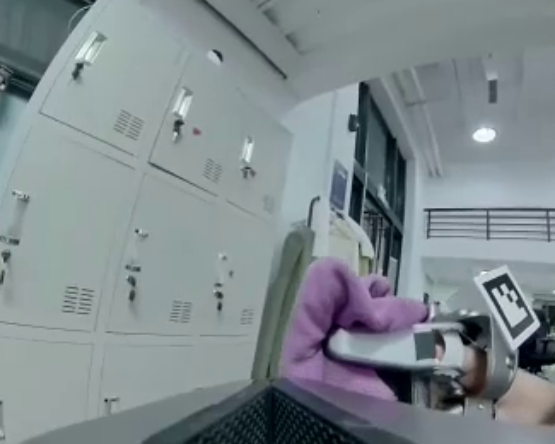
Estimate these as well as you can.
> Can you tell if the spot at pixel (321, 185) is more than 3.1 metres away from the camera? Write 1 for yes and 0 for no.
0
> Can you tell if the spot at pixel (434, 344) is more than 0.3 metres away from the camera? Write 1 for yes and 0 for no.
0
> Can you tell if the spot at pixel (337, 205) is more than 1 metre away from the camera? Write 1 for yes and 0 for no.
1
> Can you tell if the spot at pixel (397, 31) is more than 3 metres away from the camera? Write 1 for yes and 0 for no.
0
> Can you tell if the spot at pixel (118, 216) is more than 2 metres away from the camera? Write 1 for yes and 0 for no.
0
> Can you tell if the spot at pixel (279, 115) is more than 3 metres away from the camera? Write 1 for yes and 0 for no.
0
